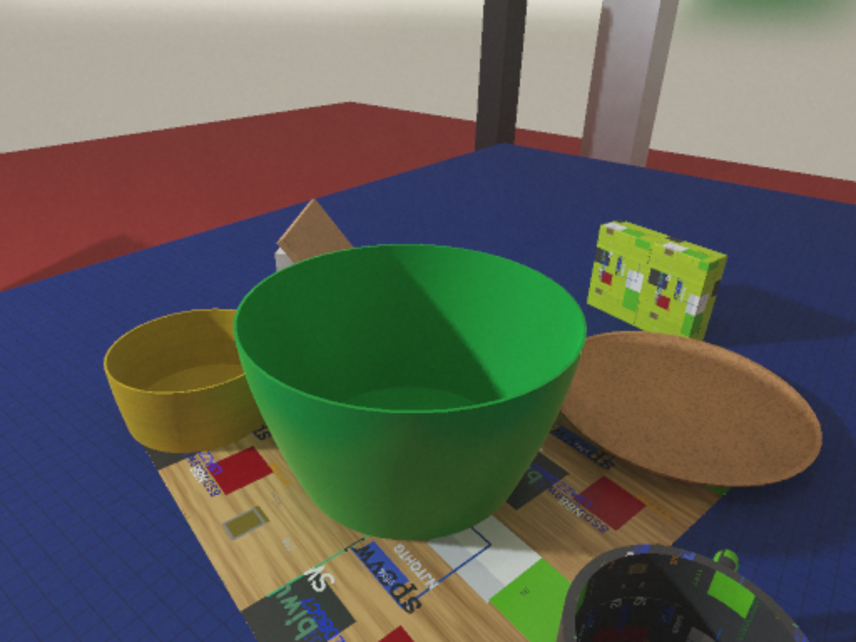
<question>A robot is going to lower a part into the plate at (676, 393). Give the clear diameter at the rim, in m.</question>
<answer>0.19</answer>
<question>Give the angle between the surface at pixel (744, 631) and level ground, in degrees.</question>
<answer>90</answer>
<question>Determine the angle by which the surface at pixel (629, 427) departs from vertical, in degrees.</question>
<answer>90</answer>
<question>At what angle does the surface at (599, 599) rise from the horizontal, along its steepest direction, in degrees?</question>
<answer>90</answer>
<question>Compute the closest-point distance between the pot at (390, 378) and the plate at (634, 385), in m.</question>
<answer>0.03</answer>
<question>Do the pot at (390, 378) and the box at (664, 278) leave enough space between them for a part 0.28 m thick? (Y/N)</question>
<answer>N</answer>
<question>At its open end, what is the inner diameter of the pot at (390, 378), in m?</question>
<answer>0.20</answer>
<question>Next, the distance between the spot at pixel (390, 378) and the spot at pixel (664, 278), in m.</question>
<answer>0.27</answer>
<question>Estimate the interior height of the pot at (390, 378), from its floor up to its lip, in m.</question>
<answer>0.11</answer>
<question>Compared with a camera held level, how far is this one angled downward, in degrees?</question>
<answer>29</answer>
